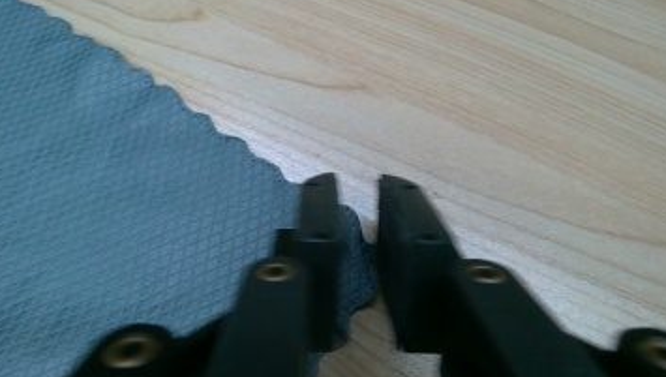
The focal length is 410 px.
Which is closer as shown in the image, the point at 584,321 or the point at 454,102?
the point at 584,321

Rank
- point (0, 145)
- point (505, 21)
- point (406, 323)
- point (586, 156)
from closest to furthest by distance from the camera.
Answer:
point (406, 323), point (0, 145), point (586, 156), point (505, 21)

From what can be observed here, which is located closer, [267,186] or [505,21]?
[267,186]

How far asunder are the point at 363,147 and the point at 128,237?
0.07 metres

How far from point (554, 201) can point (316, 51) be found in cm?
9.0

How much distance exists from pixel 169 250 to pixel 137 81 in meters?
0.07

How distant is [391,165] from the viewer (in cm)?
12.3

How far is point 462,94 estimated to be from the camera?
13.6cm

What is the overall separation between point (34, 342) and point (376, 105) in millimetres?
108

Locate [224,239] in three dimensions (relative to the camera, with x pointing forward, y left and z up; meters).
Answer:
(0.095, 0.026, -0.012)

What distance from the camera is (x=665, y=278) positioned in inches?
4.44

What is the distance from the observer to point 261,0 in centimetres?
15.0

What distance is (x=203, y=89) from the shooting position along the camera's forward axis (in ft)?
0.43

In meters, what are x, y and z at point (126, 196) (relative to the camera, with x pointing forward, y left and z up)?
(0.098, 0.050, -0.002)

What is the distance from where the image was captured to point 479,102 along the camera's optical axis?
0.14m

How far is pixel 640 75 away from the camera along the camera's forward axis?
0.469 ft

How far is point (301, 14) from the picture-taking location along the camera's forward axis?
0.15m

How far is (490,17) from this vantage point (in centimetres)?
15.1

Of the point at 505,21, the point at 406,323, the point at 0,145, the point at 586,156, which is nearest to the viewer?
the point at 406,323

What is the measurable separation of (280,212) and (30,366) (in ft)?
0.20

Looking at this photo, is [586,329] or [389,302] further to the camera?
[586,329]

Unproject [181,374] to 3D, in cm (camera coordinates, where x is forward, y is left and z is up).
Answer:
(5.7, 2.2, -2.6)

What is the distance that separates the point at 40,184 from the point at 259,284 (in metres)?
0.07
